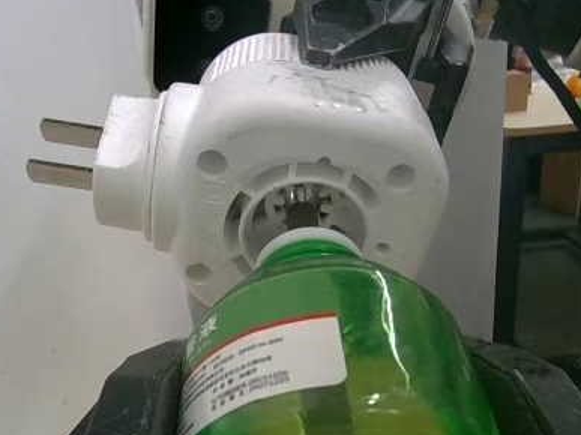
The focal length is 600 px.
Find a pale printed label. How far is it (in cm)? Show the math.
Position in the image: (295, 354)
Edge pixels: (182, 402), (340, 339)
Size in the image = sqrt((340 - 182)**2 + (402 - 339)**2) = 170 px
Real size ~ 2.1 cm
Depth = focal length * real size / size in the image = 600 * 2.1 / 170 = 7.4 cm
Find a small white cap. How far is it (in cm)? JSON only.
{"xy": [311, 233], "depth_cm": 10.5}
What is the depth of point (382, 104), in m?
0.113
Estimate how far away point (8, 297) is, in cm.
34.2
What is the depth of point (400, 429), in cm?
7.2
